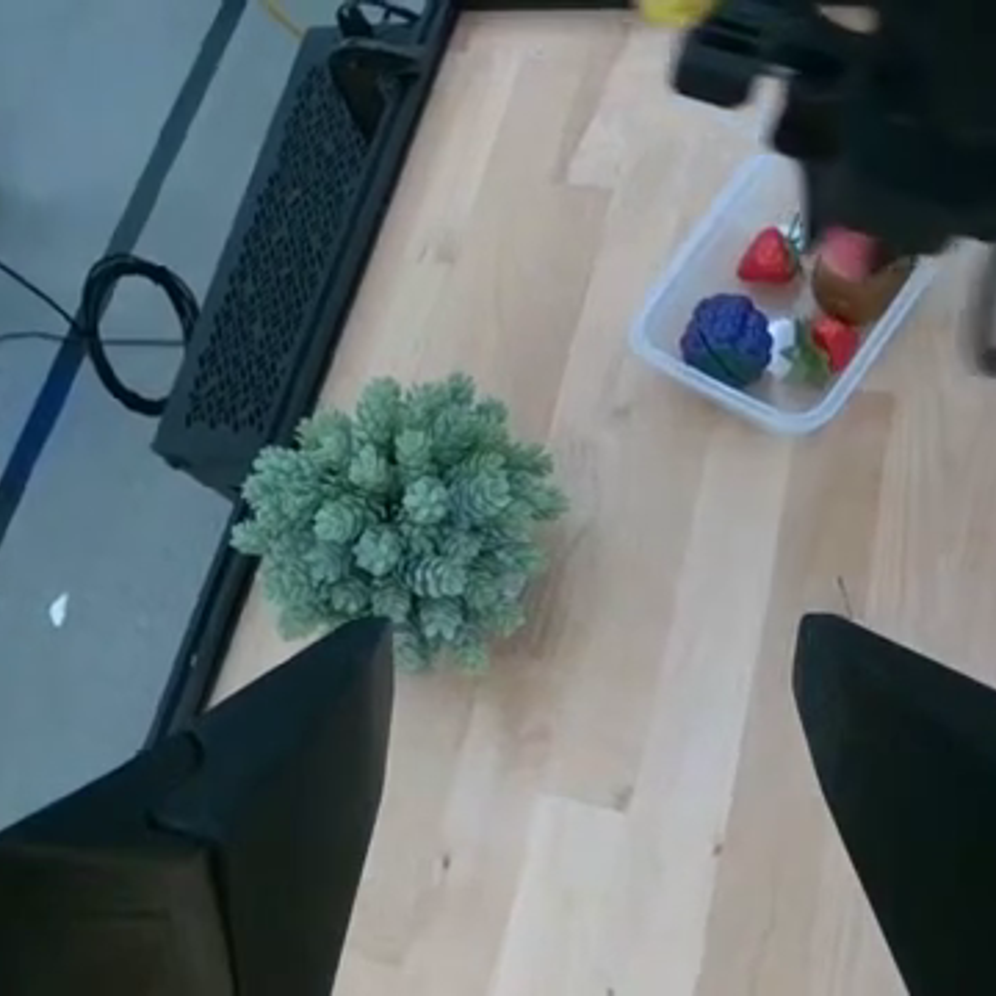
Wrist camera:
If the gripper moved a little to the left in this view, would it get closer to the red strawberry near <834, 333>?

no

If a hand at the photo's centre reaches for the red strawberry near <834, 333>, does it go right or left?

right

